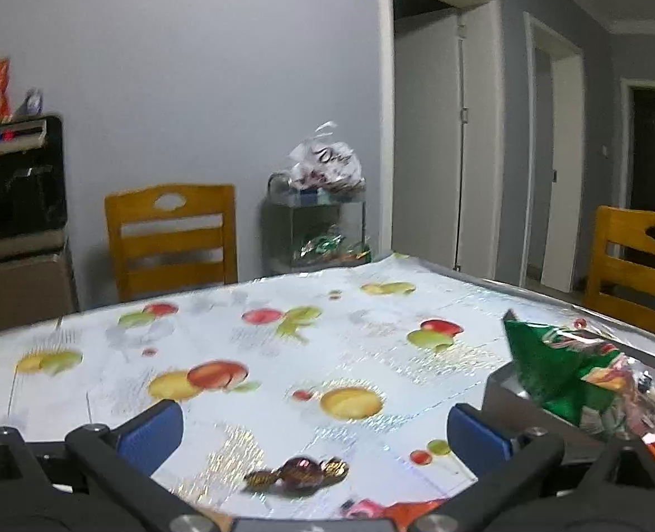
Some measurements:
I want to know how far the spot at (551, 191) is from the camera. 312.6 cm.
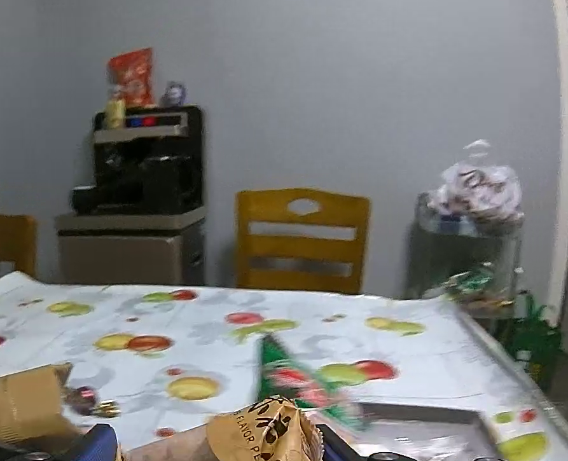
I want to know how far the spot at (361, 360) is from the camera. 53.9 cm.
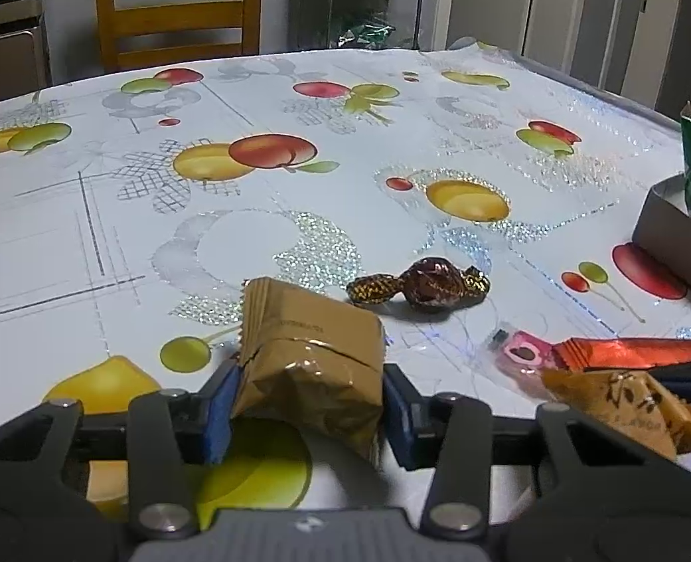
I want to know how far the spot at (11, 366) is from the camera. 16.0 cm.
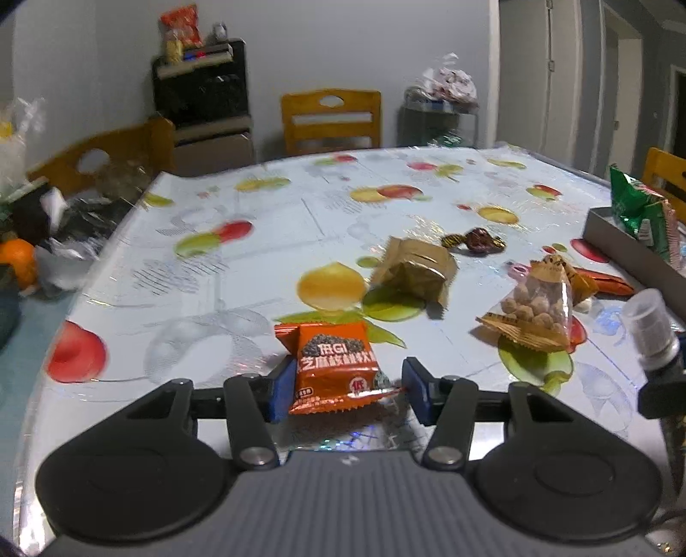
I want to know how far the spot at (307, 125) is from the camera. 118.1 cm.
